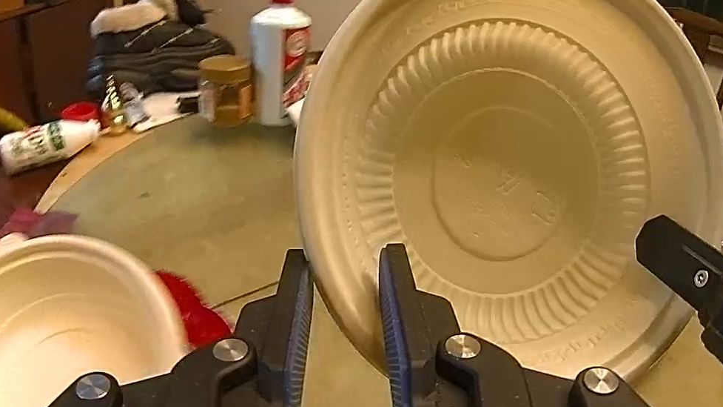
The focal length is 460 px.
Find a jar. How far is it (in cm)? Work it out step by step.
Position in the image: (226, 90)
Opposite edges: (226, 55), (226, 126)
Span in pixels = 126 - 55 = 71 px
True span: about 9.6 cm
Depth = focal length * true span / span in pixels = 460 * 9.6 / 71 = 62.2 cm
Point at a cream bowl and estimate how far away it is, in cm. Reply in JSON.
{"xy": [48, 339], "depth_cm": 19.8}
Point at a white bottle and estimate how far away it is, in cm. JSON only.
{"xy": [281, 53], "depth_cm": 57.7}
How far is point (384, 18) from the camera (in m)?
0.130
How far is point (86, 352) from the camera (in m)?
0.199
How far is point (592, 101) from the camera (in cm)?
15.1
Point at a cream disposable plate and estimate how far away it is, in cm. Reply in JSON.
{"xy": [507, 161], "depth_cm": 16.1}
